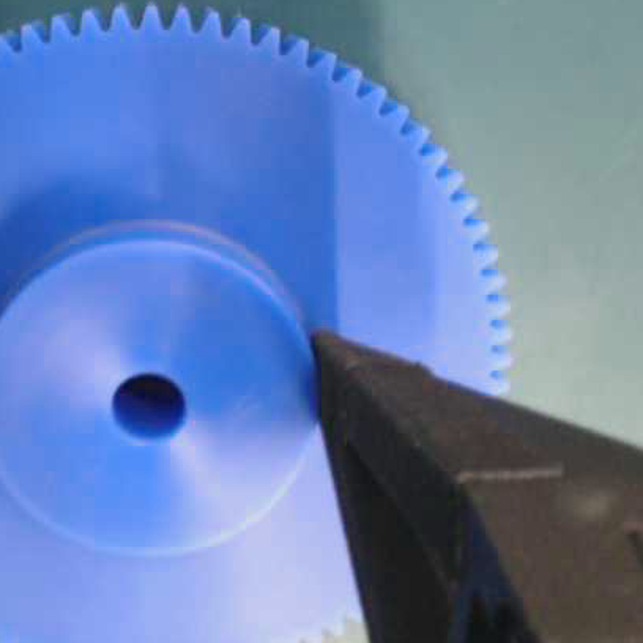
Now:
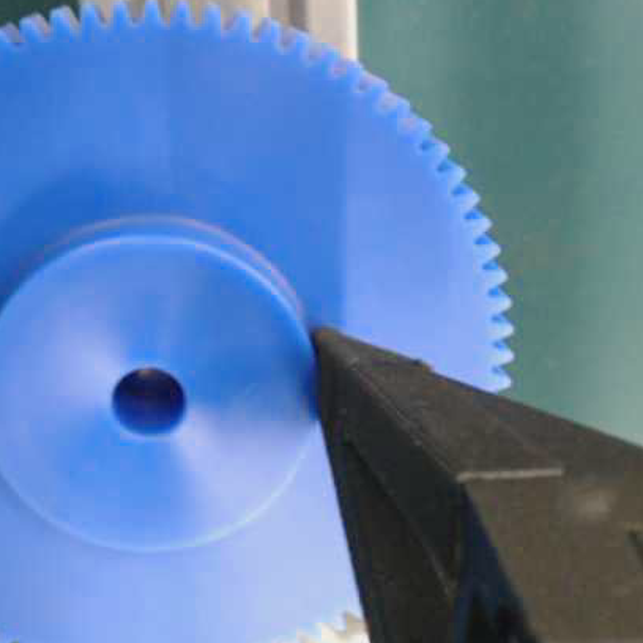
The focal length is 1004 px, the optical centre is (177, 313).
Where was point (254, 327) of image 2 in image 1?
moved
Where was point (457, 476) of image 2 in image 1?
on the gripper
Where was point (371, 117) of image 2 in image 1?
moved
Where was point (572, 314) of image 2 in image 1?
out of view
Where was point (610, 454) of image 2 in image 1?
on the gripper
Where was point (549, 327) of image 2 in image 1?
out of view
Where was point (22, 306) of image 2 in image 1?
moved
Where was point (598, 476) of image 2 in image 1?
on the gripper
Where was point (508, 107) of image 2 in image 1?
out of view
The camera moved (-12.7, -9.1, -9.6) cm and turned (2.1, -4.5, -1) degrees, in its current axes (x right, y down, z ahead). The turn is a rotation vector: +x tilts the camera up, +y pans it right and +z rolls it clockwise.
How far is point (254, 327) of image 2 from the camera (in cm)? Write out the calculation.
In image 1: it moved, so can't triangulate
Depth ≈ 14.9 cm
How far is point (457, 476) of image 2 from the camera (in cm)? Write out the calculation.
In image 1: it moves with the camera, so can't triangulate
Depth ≈ 9.8 cm
